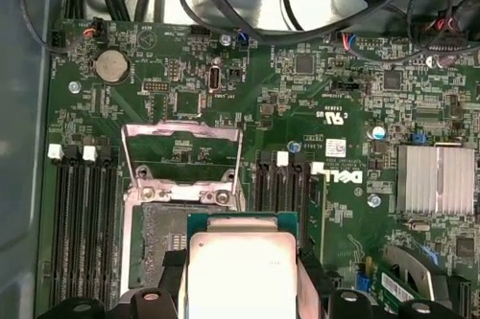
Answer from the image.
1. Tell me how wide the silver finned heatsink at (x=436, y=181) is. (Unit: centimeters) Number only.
4.6
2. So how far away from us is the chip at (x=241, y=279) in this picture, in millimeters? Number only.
148
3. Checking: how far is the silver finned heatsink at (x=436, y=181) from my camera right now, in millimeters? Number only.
233
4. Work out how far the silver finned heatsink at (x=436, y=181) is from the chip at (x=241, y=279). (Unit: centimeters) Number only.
15.3
